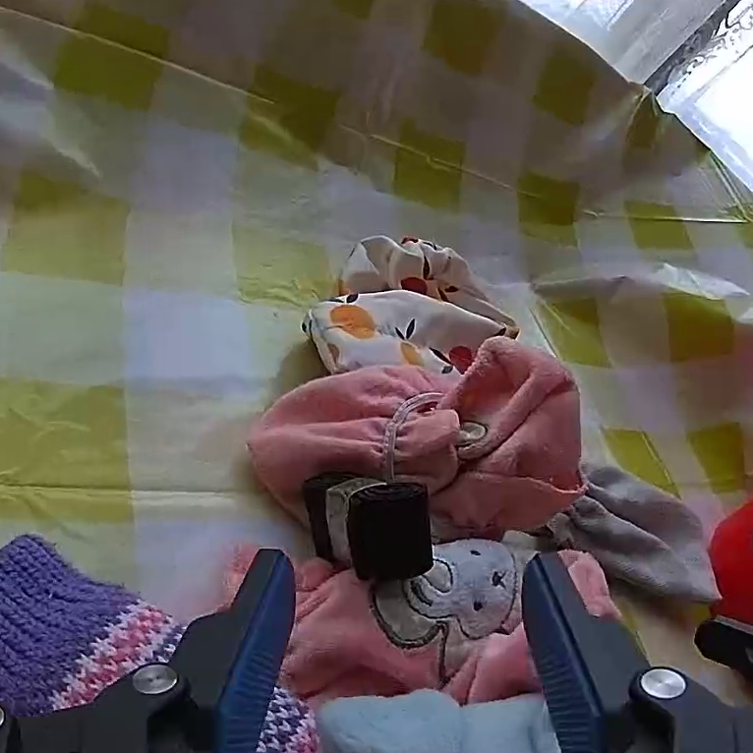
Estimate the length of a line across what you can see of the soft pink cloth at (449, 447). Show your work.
Real size ~ 12.1 cm
Endpoints: (267, 488), (578, 419)
Size in pixels = sqrt((578 - 267)**2 + (488 - 419)**2) = 319 px
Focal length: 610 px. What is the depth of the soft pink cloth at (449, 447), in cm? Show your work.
Depth = focal length * real size / size in pixels = 610 * 12.1 / 319 = 23.1 cm
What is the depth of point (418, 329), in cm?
27.2
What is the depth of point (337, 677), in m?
0.167
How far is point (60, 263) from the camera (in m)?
0.223
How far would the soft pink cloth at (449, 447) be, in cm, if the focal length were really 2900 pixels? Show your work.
Depth = focal length * real size / size in pixels = 2900 * 12.1 / 319 = 110.0 cm
